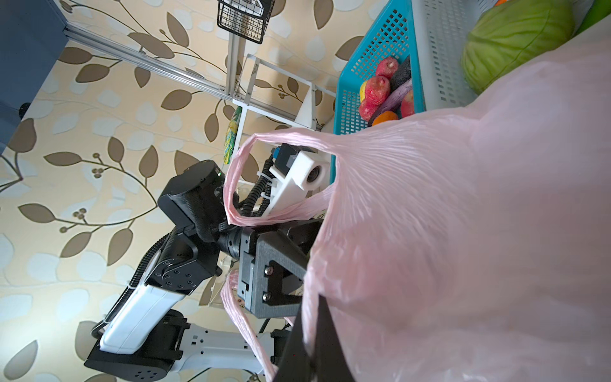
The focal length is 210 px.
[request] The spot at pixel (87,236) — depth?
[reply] 65.4 centimeters
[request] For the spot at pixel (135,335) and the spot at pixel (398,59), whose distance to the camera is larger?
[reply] the spot at pixel (398,59)
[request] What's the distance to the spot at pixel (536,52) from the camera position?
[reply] 21.2 centimeters
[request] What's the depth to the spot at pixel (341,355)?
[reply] 6.3 centimeters
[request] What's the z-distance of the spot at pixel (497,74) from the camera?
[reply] 23.6 centimeters
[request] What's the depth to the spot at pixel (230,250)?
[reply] 24.1 centimeters
